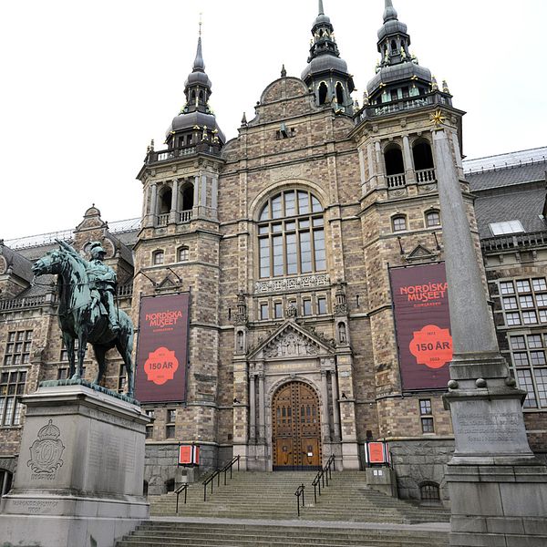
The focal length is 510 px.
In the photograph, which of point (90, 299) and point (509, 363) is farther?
point (509, 363)

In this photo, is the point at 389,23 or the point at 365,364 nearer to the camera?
the point at 365,364

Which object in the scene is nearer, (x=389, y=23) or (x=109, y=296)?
(x=109, y=296)

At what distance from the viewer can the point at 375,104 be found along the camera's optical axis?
90.0 ft

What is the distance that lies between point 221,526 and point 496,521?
6575 millimetres

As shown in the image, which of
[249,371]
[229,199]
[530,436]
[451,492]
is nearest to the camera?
[451,492]

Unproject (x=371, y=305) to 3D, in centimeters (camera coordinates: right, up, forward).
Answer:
(449, -148, 2325)

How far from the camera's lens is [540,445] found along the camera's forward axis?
1948 centimetres

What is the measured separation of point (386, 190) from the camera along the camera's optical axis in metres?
24.5

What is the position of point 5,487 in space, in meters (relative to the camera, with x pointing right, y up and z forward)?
(-13.75, -10.98, 26.06)

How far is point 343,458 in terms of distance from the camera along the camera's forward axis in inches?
830

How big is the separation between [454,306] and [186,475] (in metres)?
14.3

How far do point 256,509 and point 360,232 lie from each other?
45.4ft

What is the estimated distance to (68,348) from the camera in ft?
38.7

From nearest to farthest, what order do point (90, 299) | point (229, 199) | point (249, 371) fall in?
point (90, 299)
point (249, 371)
point (229, 199)

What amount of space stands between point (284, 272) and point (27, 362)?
15704mm

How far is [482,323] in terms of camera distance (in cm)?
1087

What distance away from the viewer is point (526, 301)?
22.4 meters

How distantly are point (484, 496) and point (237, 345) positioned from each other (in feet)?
52.3

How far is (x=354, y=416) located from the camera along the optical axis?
21625 millimetres

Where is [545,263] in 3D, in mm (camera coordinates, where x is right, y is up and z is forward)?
(12171, 428, 22688)

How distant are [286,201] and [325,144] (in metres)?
3.69

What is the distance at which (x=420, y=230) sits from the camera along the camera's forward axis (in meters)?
23.1
